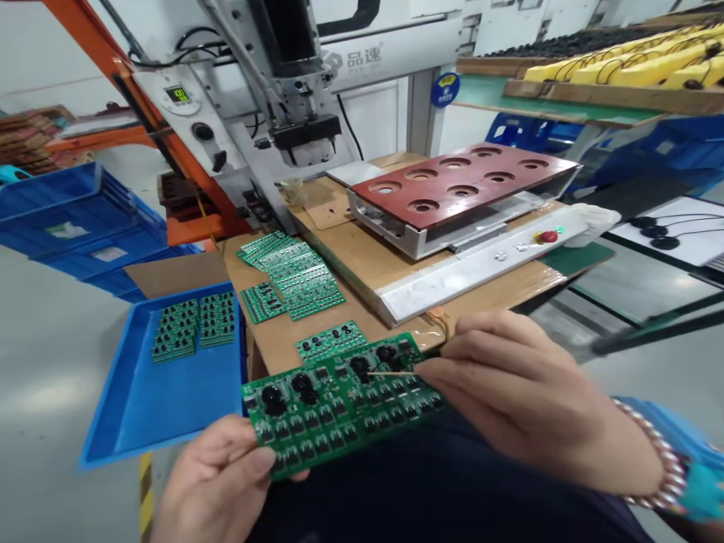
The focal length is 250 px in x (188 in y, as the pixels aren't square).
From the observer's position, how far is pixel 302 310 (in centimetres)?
55.4

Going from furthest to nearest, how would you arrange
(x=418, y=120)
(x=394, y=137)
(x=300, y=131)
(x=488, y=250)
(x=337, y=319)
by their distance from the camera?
(x=394, y=137)
(x=418, y=120)
(x=337, y=319)
(x=488, y=250)
(x=300, y=131)

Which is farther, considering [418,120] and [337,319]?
[418,120]

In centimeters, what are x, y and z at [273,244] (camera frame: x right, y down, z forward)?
(-24.2, -9.7, 67.8)

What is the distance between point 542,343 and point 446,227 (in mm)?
349

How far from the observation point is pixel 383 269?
453 millimetres

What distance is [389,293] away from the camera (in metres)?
0.421

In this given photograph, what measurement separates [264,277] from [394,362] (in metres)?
0.559

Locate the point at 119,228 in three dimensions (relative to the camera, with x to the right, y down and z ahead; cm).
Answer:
(-89.1, -20.7, 87.3)

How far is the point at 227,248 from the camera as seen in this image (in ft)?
2.386

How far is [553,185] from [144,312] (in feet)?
4.156

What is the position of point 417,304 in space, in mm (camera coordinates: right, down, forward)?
(90, 71, 427)

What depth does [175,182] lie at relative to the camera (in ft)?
3.273

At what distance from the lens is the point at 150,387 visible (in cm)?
72.9

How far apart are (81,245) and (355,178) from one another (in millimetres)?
1011

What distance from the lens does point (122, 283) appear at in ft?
3.463

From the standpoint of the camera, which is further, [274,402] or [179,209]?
[179,209]

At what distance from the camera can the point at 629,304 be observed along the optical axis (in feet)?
3.844

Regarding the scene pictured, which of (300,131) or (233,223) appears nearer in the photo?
(300,131)

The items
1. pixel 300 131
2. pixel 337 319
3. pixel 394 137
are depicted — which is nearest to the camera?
pixel 300 131

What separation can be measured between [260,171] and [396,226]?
34.6 cm

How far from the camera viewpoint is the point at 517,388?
12.6 cm

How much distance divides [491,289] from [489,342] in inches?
17.69
